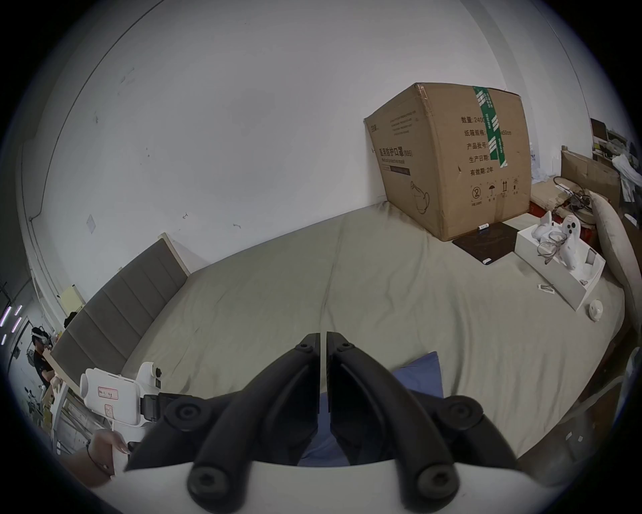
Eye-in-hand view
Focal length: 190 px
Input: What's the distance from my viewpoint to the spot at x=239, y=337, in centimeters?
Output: 48.4 cm.
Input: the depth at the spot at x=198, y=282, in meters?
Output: 0.999 m.
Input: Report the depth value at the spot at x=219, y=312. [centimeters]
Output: 63.4 cm.
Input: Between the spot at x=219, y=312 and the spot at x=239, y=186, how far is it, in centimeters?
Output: 73.6 cm.
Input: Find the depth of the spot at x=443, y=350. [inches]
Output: 10.7 in.
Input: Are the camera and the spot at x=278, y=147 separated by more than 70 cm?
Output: Yes.
